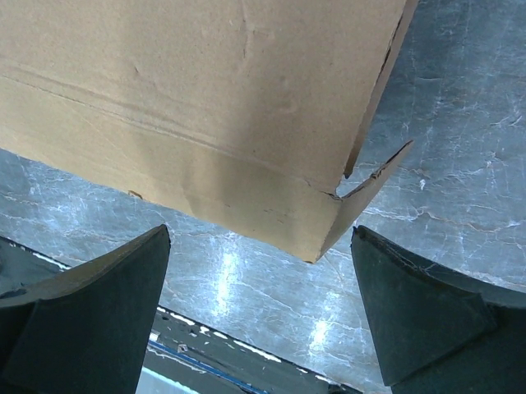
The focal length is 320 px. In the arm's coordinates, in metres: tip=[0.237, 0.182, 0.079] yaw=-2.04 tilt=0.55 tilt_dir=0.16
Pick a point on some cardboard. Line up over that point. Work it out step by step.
Cardboard: pixel (225, 111)
Where the gripper would land: (258, 234)
Offset right in the image ~ -0.007 m
Offset up in the image ~ 0.058 m
Image right, in the arm's axes = (cos(yaw), sin(yaw)) = (cos(-2.04), sin(-2.04)) = (-0.452, -0.892)
Image up, in the arm's axes = (-sin(yaw), cos(yaw)) = (0.892, -0.452)
Move = offset right * image right + offset up * image up = -0.007 * (-0.452, -0.892) + 0.058 * (0.892, -0.452) = (0.055, -0.020) m
Target = tip + move = (0.237, 0.182) + (0.055, -0.020) = (0.292, 0.162) m
Length of the move = sqrt(0.055**2 + (-0.020)**2) = 0.059 m
Lined up to begin with (within 0.02 m)? 0.059 >= 0.02, so no
